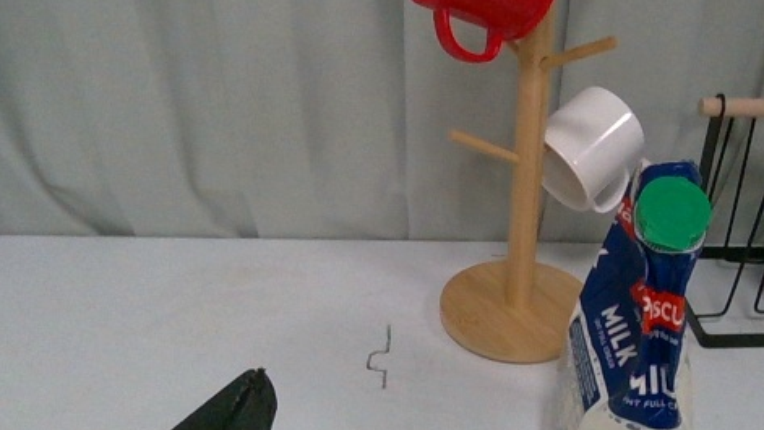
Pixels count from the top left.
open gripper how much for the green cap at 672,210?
About 0.029 meters across.
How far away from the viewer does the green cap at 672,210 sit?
Somewhere near 0.269 meters.
